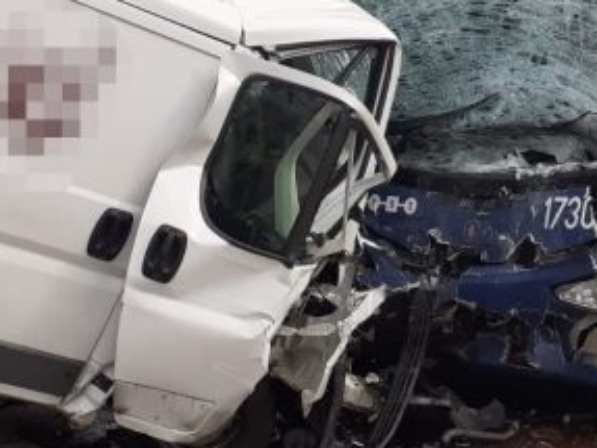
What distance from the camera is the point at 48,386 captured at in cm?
439

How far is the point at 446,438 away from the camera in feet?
17.4

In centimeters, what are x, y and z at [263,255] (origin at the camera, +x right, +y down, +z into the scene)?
(-13, 11, 436)

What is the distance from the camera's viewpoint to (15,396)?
442cm

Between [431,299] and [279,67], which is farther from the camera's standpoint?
[431,299]

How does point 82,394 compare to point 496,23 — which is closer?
point 82,394

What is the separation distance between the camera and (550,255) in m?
4.86

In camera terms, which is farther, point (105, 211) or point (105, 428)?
point (105, 428)

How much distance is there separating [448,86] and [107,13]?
1913 mm

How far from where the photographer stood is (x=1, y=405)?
5816mm

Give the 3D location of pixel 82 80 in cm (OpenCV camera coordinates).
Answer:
(-75, -50, 409)

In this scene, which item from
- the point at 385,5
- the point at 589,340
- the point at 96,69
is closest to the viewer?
the point at 96,69

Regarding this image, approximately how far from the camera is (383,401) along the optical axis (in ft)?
16.9

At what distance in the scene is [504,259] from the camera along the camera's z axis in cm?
494

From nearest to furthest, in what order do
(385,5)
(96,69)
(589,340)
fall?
(96,69) → (589,340) → (385,5)

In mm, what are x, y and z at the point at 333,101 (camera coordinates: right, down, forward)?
(133, -462, 4393)

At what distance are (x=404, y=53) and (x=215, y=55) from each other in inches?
64.3

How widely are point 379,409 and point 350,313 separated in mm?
673

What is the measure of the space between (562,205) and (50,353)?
6.97 ft

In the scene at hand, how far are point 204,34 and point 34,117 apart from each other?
662 mm

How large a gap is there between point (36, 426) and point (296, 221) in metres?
1.81

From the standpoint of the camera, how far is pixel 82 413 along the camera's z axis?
4.39 metres

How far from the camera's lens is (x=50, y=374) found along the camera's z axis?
4.37 metres
